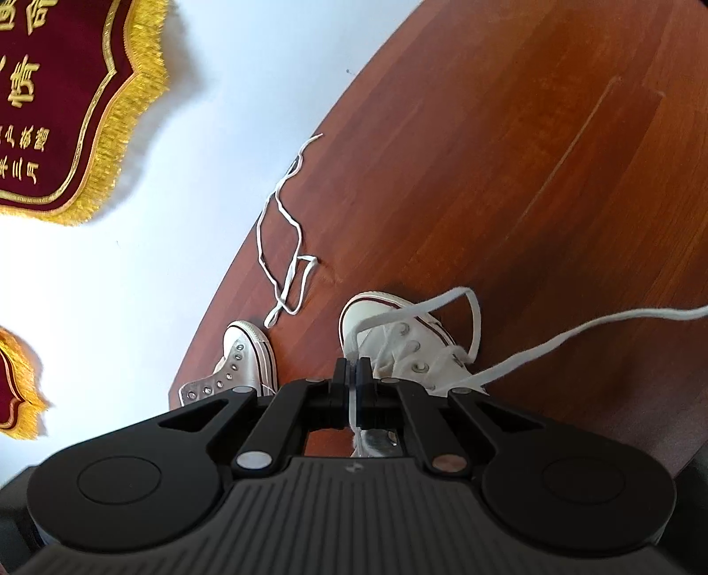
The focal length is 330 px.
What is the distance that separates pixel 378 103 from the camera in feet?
1.504

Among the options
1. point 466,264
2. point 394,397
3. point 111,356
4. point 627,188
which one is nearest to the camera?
point 394,397

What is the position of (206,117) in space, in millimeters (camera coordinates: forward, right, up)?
(502, -258, 304)

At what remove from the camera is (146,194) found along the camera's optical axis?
533 millimetres

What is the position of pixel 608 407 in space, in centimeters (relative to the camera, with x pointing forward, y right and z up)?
(15.2, 16.3, -7.6)

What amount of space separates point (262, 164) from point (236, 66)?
20.5cm

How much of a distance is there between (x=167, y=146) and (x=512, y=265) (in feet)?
1.902

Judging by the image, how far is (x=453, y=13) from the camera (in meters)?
0.393

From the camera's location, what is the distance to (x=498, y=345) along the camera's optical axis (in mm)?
227

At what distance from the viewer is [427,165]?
0.340m

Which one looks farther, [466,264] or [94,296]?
[94,296]

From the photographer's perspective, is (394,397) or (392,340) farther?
(392,340)

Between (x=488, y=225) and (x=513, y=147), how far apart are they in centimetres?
8.5

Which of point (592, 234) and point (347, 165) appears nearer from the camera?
point (592, 234)

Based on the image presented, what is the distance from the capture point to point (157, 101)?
0.441 m

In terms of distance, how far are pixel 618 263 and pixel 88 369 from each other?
1072 millimetres

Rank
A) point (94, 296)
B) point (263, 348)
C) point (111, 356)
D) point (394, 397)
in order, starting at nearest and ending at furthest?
point (394, 397), point (263, 348), point (94, 296), point (111, 356)

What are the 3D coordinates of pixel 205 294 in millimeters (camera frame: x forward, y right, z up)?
(722, -338, -20)

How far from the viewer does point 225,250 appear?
67.9 centimetres

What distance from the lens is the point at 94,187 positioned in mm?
447

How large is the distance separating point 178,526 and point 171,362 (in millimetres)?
907

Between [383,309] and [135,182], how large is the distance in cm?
54.1

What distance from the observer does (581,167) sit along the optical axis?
0.677 ft
